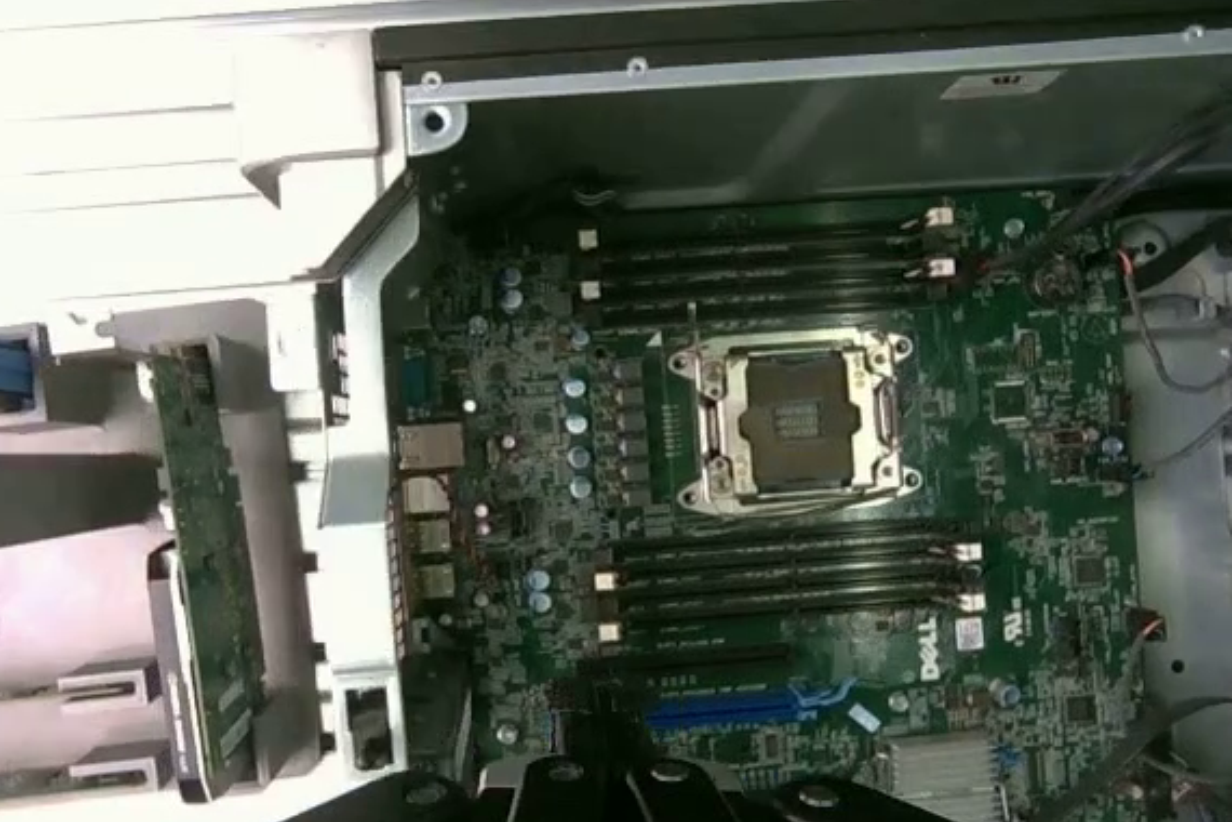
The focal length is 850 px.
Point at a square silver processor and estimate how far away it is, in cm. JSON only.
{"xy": [796, 403], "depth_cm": 35.4}
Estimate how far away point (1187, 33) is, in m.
0.22
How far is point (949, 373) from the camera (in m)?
0.36
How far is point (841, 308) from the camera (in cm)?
35.6
